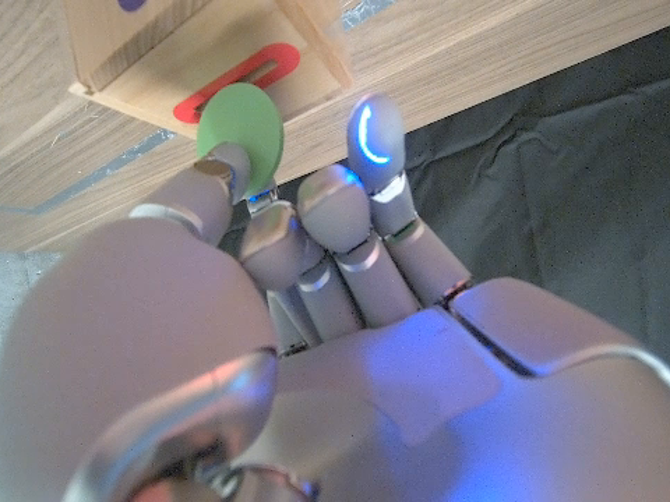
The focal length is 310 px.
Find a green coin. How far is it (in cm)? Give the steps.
Location: (239, 117)
Opposite edges: (208, 103), (278, 163)
Size in the image = √((278 - 208)² + (163 - 103)²) = 92 px
Actual size ≈ 3.7 cm
Depth = focal length · actual size / size in the image = 310 · 3.7 / 92 = 12.5 cm
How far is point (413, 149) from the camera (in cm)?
47.2
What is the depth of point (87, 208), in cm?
44.8
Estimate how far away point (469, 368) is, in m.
0.06
